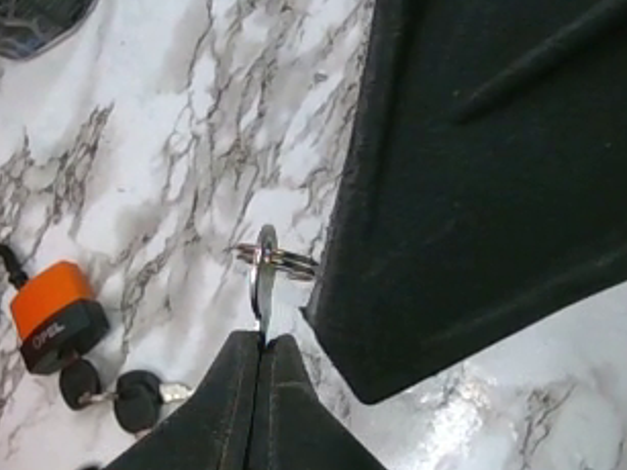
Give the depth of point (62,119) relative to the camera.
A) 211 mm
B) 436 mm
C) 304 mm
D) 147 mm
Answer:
B
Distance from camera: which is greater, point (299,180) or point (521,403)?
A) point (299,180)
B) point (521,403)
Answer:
A
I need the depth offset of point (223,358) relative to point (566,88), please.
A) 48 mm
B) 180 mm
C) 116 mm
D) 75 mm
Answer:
A
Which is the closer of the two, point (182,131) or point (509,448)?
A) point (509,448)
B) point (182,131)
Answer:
A
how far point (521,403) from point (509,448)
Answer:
19 mm
